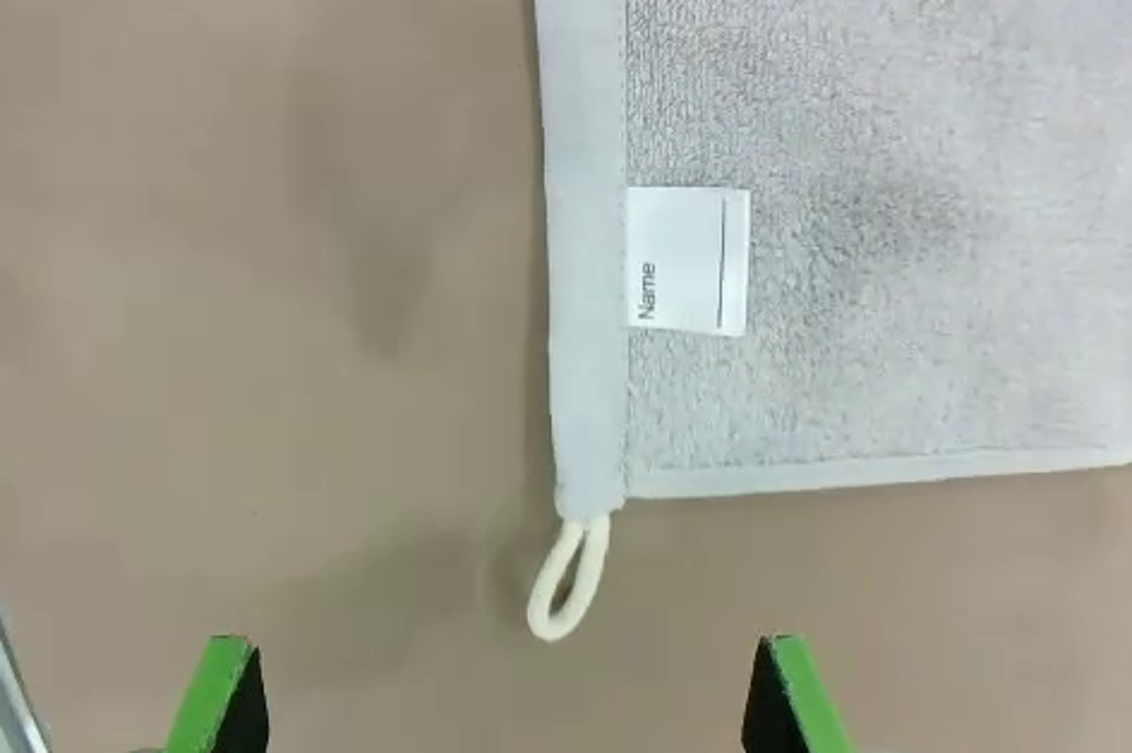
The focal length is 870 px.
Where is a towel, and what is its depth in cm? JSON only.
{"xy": [950, 56], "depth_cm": 16.4}
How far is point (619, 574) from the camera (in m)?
0.212
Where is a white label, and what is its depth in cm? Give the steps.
Location: (684, 233)
Edge pixels: (688, 188), (688, 329)
Apparent span = 329 − 188 = 141 px
Actual span ≈ 3.1 cm
Depth = focal length × actual span / apparent span = 870 × 3.1 / 141 = 19.1 cm
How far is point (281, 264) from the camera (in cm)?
18.0
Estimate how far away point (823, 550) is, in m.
0.211
